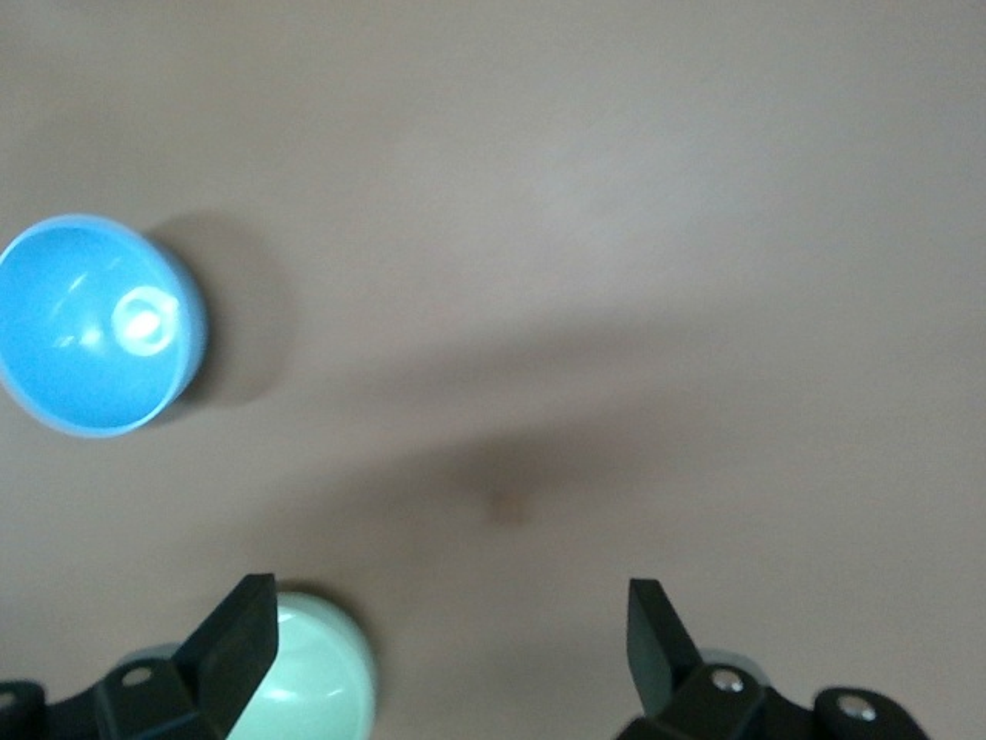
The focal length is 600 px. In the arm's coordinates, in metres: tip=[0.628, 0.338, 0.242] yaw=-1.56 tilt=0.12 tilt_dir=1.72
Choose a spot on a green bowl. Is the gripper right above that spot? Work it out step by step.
Green bowl: pixel (308, 686)
Going straight down, the gripper lands at: (518, 414)
Gap right in the picture ≈ -0.152 m
Gap up in the picture ≈ -0.198 m
Picture right, in the arm's axes = (cos(yaw), sin(yaw)) = (cos(-1.56), sin(-1.56)) = (0.011, -1.000)
Picture up, in the arm's axes = (-sin(yaw), cos(yaw)) = (1.000, 0.011)
Move = gap right · picture right + gap up · picture up = -0.152 · (0.011, -1.000) + (-0.198) · (1.000, 0.011) = (-0.200, 0.150) m
New position = tip + move = (0.628, 0.338) + (-0.200, 0.150) = (0.428, 0.488) m
Length of the move = √((-0.200)² + 0.150²) = 0.250 m
Lined up (within 0.02 m)? 0.250 ≥ 0.02, so no
